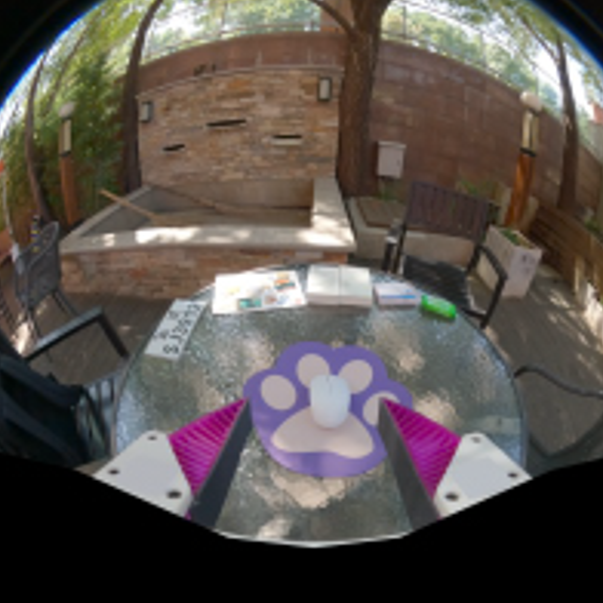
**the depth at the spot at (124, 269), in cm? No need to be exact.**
163 centimeters

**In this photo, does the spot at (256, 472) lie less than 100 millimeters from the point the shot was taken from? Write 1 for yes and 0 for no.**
0

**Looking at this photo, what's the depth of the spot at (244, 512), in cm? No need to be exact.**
26 centimeters

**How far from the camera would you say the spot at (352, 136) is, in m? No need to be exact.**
2.56 meters

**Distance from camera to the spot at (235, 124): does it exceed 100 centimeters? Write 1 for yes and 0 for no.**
1

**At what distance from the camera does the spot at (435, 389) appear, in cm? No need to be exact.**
42 centimeters

